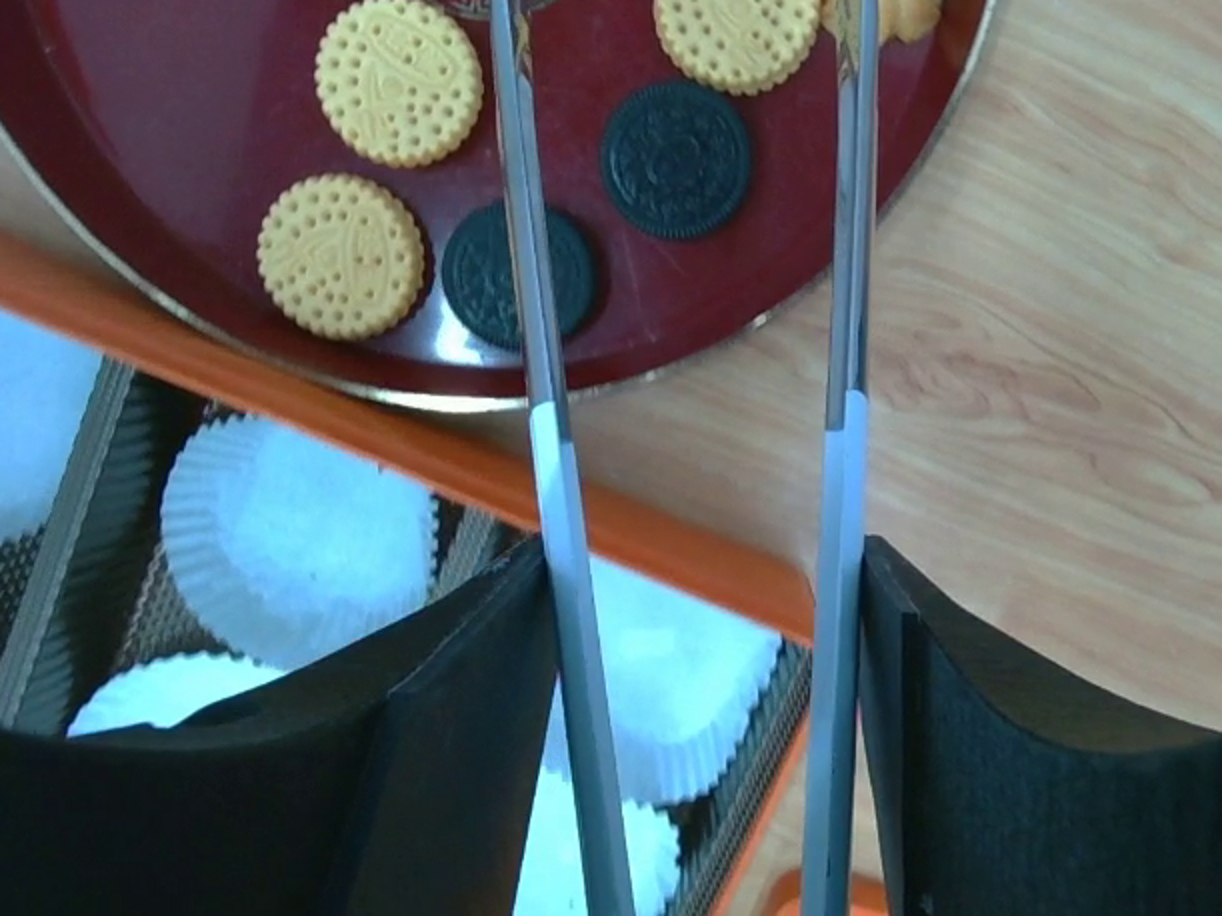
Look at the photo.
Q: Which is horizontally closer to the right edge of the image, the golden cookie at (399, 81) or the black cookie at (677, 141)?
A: the black cookie
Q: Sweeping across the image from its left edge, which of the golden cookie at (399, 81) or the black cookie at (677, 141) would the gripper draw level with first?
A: the golden cookie
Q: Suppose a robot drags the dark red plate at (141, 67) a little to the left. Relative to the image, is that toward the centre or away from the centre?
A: away from the centre
